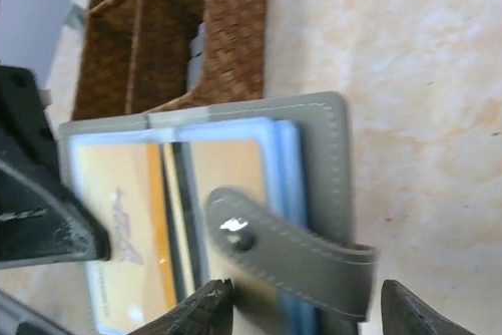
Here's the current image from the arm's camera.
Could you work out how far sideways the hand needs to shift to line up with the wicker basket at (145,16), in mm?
159 mm left

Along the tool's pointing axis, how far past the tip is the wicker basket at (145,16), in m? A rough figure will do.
approx. 0.34 m

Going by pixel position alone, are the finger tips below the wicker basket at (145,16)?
yes

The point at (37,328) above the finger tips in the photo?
no

